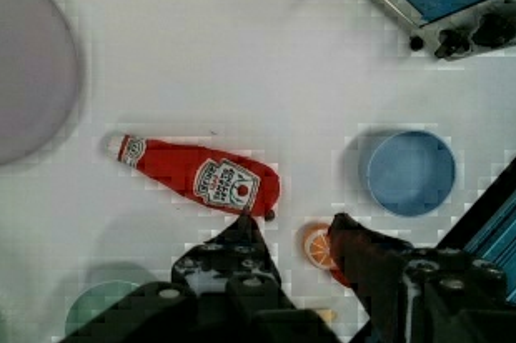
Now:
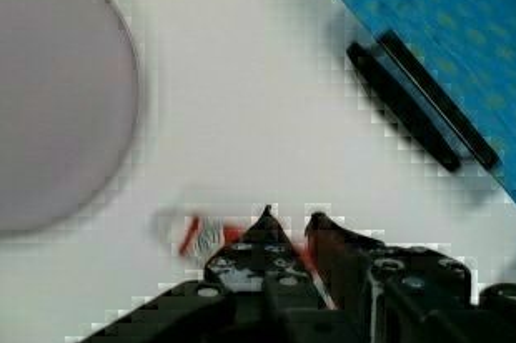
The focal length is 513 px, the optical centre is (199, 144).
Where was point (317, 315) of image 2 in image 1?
on the gripper
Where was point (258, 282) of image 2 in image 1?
on the gripper
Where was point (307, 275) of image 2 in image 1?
on the gripper
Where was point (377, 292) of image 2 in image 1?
on the gripper
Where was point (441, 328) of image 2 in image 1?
on the gripper
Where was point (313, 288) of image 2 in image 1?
on the gripper
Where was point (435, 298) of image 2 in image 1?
on the gripper
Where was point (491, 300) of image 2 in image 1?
on the gripper
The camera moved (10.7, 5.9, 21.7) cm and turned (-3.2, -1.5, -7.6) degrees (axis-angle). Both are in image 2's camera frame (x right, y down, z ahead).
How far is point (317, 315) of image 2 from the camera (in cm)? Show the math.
Match in image 1: it moves with the camera, so can't triangulate
Estimated depth ≈ 9.0 cm
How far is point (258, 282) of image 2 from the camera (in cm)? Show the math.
Match in image 1: it moves with the camera, so can't triangulate
Estimated depth ≈ 11.5 cm
